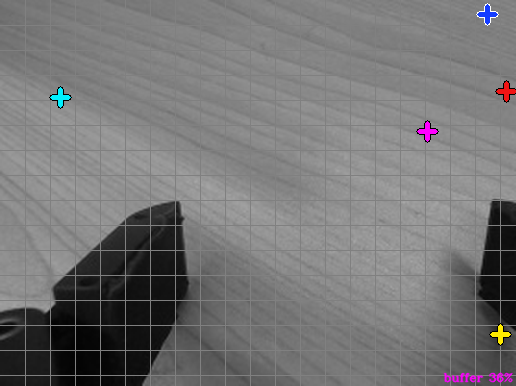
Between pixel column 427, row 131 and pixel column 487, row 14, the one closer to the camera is pixel column 427, row 131.
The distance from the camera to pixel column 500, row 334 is 11 cm.
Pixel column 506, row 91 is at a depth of 15 cm.
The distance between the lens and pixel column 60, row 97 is 17 cm.
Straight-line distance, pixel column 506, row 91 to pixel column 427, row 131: 4 cm.
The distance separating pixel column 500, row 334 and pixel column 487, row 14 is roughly 14 cm.
